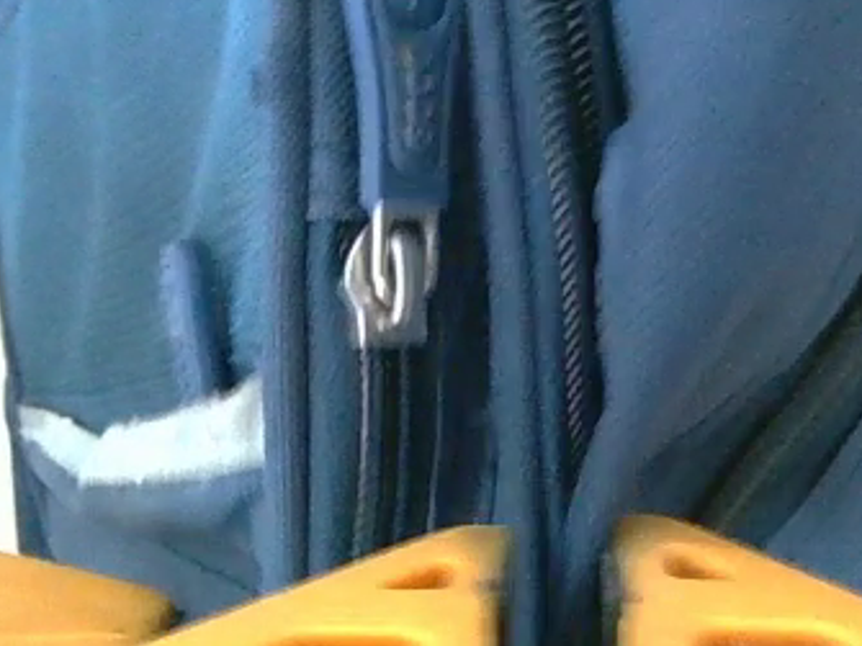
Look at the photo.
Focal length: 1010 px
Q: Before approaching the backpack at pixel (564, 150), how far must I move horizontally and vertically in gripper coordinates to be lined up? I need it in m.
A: 0.001 m to the left; 0.035 m up.
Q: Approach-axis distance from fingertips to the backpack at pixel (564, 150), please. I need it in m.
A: 0.021 m.
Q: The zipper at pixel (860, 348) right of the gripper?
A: Yes.
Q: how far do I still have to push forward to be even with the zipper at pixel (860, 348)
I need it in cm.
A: 3.1 cm.
